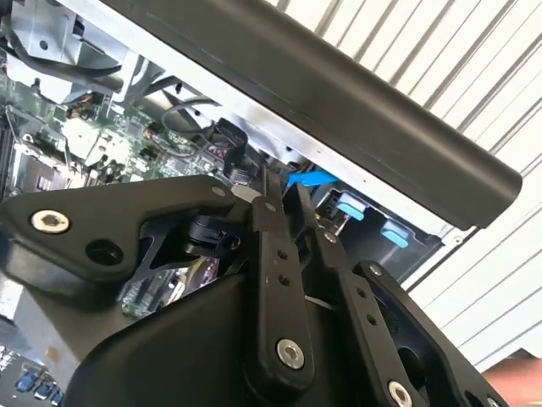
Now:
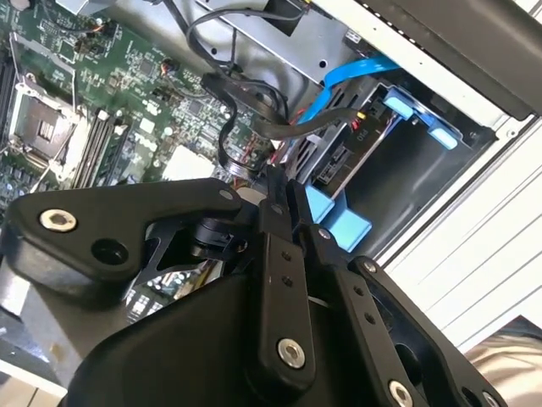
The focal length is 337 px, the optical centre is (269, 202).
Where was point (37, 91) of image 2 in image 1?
[34, 151]
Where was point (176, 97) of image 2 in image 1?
[162, 157]
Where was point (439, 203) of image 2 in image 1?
hidden
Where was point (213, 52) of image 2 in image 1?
[196, 115]
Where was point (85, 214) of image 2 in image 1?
on the gripper
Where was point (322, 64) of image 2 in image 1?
[288, 148]
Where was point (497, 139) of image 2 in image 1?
[443, 245]
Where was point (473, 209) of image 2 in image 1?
[456, 257]
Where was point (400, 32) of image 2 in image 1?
[344, 155]
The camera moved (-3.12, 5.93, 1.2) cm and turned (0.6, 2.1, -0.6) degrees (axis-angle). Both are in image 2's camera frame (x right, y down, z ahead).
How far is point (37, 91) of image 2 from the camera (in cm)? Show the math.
In image 1: (34, 151)
Lens distortion: small
With the camera's turn undone = (34, 151) rotated by (-0.6, -2.1, 0.6) degrees = (16, 151)
Parallax in y = 151 - 91 = 60 px
Pixels from centre = 151 - 202 = -51 px
Depth = (focal length * move down - pixels from centre * move ahead) / parallax = (337 * 5.93 - (-51) * 1.2) / 60 = (1998.41 - (-61.2)) / 60 = 2059.61 / 60 = 34.3 cm
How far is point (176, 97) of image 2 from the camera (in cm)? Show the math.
In image 1: (162, 157)
Lens distortion: small
With the camera's turn undone = (162, 157) rotated by (-0.6, -2.1, 0.6) degrees = (149, 159)
Parallax in y = 159 - 97 = 62 px
Pixels from centre = 159 - 202 = -43 px
Depth = (focal length * move down - pixels from centre * move ahead) / parallax = (337 * 5.93 - (-43) * 1.2) / 62 = (1998.41 - (-51.6)) / 62 = 2050.01 / 62 = 33.1 cm
